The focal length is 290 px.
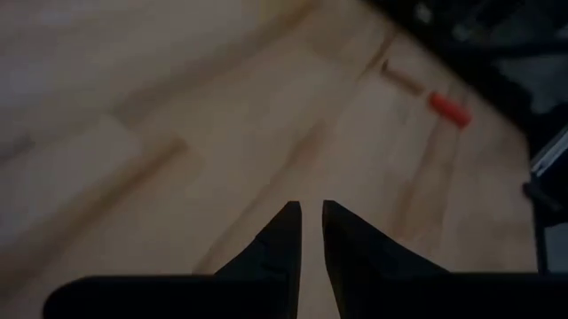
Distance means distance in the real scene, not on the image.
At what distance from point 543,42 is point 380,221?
46.9cm

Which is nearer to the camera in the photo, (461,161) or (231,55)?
(231,55)

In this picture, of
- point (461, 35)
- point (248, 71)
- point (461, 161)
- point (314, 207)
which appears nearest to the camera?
point (314, 207)

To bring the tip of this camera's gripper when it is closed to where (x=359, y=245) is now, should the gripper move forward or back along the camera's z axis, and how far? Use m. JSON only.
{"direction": "back", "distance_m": 0.041}

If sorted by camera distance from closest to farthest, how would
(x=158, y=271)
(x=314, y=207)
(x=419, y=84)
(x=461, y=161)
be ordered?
(x=158, y=271)
(x=314, y=207)
(x=461, y=161)
(x=419, y=84)

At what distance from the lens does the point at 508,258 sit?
1.164 ft

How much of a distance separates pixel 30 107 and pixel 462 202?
459 millimetres

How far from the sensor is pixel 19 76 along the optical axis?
21.6 centimetres

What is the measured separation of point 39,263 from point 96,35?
0.202 meters

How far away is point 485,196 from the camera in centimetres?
40.2

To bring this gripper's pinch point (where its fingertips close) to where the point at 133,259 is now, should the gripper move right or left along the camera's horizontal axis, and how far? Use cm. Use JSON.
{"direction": "left", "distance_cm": 11.1}

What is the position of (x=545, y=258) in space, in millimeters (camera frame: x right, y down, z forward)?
(353, 131, 388)

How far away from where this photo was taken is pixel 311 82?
362 millimetres

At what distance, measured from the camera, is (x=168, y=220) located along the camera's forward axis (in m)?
0.211

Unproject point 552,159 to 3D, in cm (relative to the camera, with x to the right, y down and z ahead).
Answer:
(47.1, -0.4, 50.3)

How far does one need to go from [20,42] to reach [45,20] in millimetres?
33

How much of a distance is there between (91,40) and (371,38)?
0.411 m

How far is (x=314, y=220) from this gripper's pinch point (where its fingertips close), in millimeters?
159

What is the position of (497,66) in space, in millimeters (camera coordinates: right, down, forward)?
(430, -196, 578)

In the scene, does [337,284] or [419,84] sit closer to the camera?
[337,284]

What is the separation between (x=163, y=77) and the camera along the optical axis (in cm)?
27.2

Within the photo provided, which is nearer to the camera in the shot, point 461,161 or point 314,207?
point 314,207

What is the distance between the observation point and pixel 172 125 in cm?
25.1

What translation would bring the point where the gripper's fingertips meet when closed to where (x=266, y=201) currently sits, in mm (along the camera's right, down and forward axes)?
(-27, 16, 143)

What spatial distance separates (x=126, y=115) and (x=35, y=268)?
0.124 m

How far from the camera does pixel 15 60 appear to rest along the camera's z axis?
22.1 centimetres

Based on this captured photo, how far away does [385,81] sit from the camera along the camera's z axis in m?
0.439
